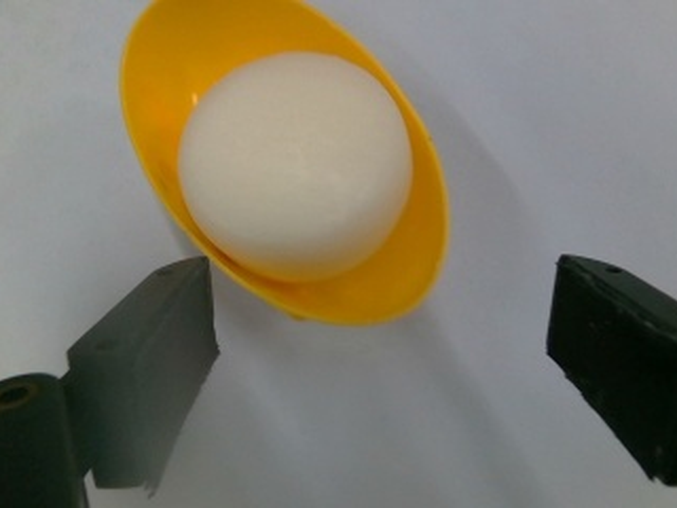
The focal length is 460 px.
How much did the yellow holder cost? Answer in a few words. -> Can't tell from the photo.
the point at (549,106) or the yellow egg cup at (403,282) nearer to camera -> The yellow egg cup at (403,282) is nearer the lens.
Guess how far the white egg at (299,161) is from the lens. [millimetres] -> Roughly 120 mm from the viewpoint.
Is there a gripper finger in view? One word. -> Yes
Of the point at (288,252) and the point at (168,377), which is a longer way from the camera? -> I'd go with the point at (288,252).
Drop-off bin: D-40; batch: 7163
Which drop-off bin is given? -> The drop-off bin is D-40.
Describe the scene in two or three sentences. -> A smooth white, rounded object rests inside a yellow, oval-rimmed holder on a pale surface. Dark gripper fingers reach in from the lower left and the right. Soft shadows fall across the surface.
Out of the point at (614,56) and the point at (132,109), which is closer in? -> The point at (132,109), it seems.
